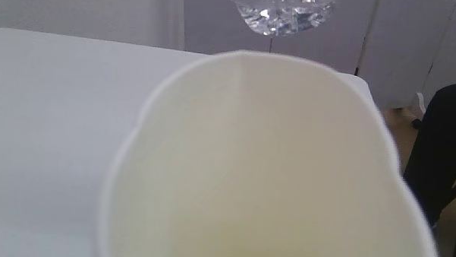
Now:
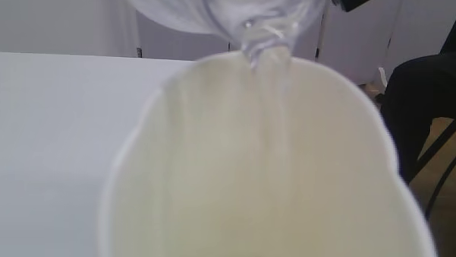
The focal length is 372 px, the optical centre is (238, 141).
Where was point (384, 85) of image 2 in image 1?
[422, 111]
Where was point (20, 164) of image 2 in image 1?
[89, 132]
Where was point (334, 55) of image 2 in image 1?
[373, 76]
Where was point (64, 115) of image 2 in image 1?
[127, 96]
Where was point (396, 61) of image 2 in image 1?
[436, 87]
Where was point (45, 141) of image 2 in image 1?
[110, 116]
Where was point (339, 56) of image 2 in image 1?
[377, 77]
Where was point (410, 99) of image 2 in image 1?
[448, 123]
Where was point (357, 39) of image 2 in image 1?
[398, 62]
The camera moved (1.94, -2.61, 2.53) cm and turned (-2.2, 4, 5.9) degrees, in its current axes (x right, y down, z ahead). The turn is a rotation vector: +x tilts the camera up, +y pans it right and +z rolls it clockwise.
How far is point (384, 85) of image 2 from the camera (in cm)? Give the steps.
Match in image 1: (422, 111)
Lens distortion: small
With the camera's turn undone = (422, 111) rotated by (2.2, -4, -5.9) degrees = (387, 81)
Disparity in y = 81 - 85 = -4 px, too small to triangulate
Depth ≈ 197.4 cm
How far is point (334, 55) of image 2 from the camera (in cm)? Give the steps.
Match in image 1: (373, 76)
Lens distortion: small
With the camera's turn undone = (373, 76) rotated by (2.2, -4, -5.9) degrees = (337, 51)
Disparity in y = 51 - 55 = -4 px, too small to triangulate
Depth ≈ 179.6 cm
